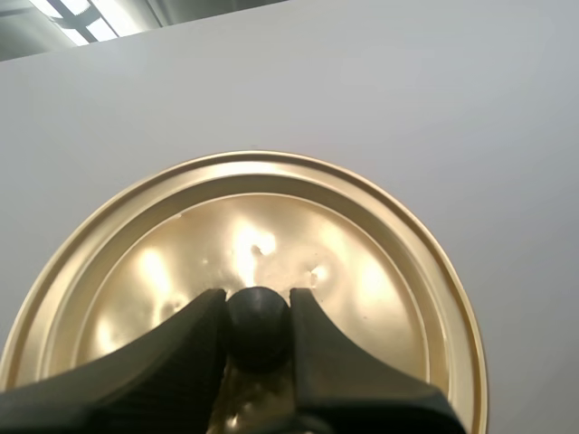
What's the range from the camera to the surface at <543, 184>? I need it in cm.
Depth: 39.2 centimeters.

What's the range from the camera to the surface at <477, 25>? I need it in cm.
Depth: 42.8 centimeters.

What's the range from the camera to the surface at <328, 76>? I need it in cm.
Depth: 41.7 centimeters.

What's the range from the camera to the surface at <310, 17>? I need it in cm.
Depth: 43.6 centimeters.

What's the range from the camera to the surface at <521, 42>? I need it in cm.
Depth: 42.2 centimeters.

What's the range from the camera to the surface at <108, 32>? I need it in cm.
Depth: 55.9 centimeters.

